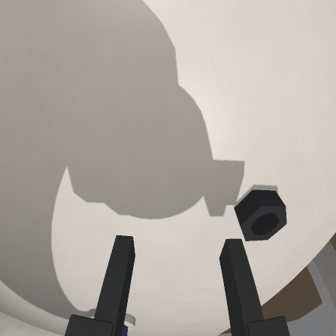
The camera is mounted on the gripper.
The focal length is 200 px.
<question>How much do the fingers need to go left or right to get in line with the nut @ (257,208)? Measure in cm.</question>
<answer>For the fingers to line up with the nut @ (257,208), the hand should shift 5.7 cm right.</answer>
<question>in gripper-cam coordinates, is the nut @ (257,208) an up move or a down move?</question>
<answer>Judging by the wrist camera, the tool tip reaches alignment with the nut @ (257,208) by moving up.</answer>
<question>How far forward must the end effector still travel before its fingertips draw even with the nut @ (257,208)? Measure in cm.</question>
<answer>The approach depth from the fingertips to the nut @ (257,208) is about 1.6 cm.</answer>
